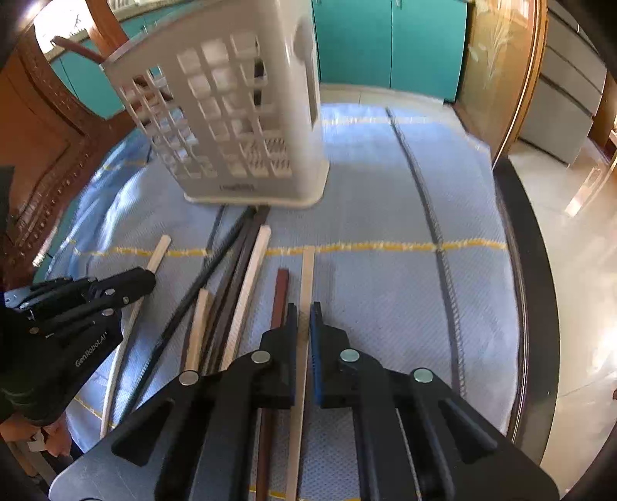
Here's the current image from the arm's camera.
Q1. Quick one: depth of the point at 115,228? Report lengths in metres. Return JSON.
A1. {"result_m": 0.200}

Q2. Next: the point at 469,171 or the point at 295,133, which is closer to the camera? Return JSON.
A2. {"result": "point at 295,133"}

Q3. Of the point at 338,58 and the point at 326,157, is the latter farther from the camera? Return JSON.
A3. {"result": false}

